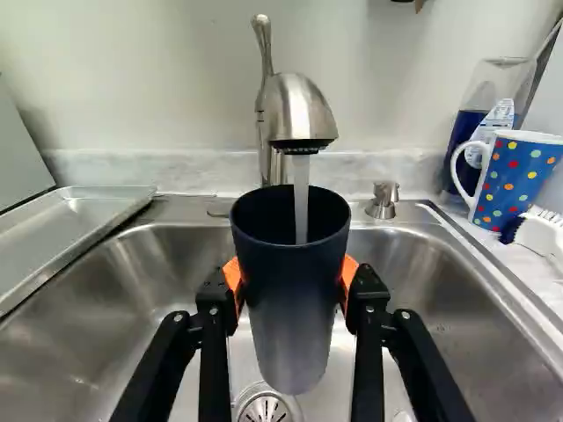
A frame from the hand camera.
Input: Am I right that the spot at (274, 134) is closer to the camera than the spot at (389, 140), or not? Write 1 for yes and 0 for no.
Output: 1
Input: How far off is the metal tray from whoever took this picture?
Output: 41.6cm.
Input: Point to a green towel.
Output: Green towel not visible.
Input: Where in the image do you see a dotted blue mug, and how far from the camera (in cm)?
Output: (515, 181), 28.8cm
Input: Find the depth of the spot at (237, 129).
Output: 43.4cm.
